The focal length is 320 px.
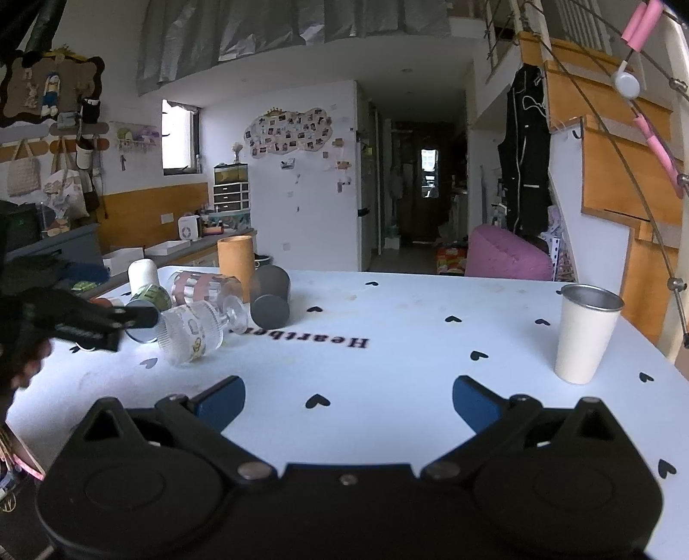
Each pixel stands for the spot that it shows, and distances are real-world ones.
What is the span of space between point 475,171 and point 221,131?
251.4cm

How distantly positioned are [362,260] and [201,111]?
7.929 feet

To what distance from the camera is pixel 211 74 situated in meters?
1.855

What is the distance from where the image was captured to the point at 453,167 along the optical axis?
4011mm

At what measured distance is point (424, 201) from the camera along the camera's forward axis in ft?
13.964

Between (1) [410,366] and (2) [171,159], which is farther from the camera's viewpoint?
(2) [171,159]

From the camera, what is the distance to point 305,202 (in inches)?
114.16

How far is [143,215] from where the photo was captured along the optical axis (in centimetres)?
220.6

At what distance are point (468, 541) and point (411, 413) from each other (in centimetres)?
26.4

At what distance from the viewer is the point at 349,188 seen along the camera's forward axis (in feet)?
9.103

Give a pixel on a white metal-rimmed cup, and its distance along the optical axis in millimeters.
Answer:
(584,332), 272 millimeters

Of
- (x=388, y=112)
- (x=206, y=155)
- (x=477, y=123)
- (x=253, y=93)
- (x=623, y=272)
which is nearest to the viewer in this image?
(x=623, y=272)

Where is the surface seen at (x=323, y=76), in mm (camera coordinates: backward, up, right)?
(-2249, 1898, -249)

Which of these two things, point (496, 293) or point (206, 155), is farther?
point (206, 155)

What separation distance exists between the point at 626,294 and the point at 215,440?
0.685 meters

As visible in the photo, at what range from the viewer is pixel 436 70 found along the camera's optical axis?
2017 millimetres

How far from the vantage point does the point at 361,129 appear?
2.751 meters

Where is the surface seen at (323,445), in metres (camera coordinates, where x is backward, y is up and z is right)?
(-0.252, -0.124, -0.024)
